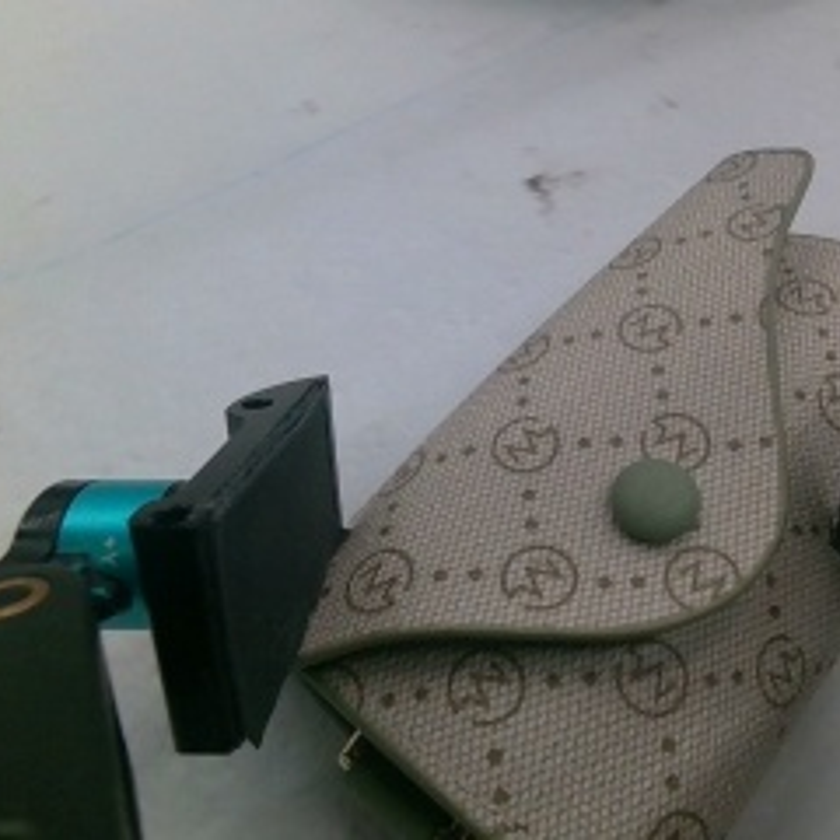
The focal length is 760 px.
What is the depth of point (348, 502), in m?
0.125
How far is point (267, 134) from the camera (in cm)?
17.0
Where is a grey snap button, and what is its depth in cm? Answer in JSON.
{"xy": [652, 495], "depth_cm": 8.9}
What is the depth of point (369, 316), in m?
0.144
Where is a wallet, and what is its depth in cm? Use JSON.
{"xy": [624, 579], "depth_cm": 8.7}
